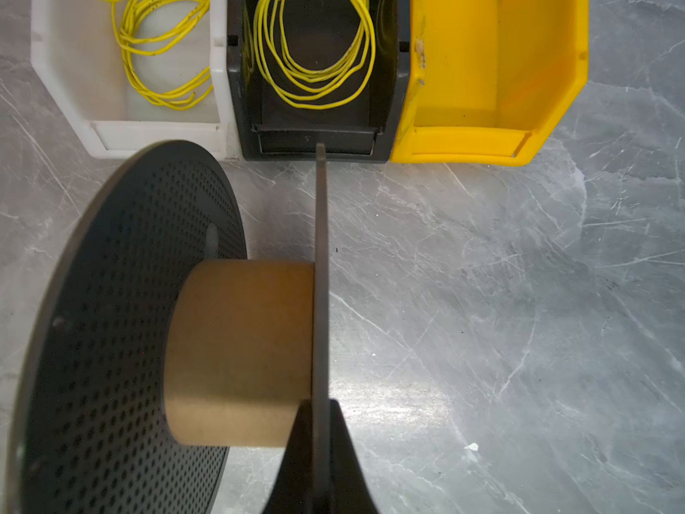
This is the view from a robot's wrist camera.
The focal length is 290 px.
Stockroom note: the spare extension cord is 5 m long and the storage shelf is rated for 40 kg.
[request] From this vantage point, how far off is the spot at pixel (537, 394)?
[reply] 29.7 centimetres.
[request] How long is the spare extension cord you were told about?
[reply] 5 m
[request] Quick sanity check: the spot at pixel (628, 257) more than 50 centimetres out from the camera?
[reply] No.
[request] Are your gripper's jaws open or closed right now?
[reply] Closed on a thin grey edge
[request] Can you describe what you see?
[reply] A large spool with dark grey flanges and a bare brown core is in front of my gripper, over a grey marbled surface with white, black and yellow bins along the top, two of them holding coils of yellow wire.
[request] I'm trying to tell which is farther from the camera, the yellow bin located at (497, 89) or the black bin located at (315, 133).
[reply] The yellow bin.
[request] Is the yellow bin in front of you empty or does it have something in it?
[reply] The yellow bin looks empty.
